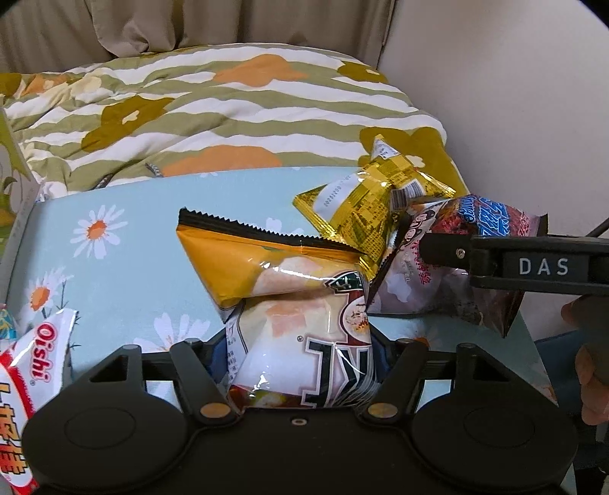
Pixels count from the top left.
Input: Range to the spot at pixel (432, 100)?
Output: 32.3 inches
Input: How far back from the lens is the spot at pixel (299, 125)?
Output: 23.2 inches
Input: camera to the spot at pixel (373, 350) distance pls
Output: 4.4 inches
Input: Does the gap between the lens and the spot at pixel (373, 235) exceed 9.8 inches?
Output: No
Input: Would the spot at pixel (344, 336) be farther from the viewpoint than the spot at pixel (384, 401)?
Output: Yes
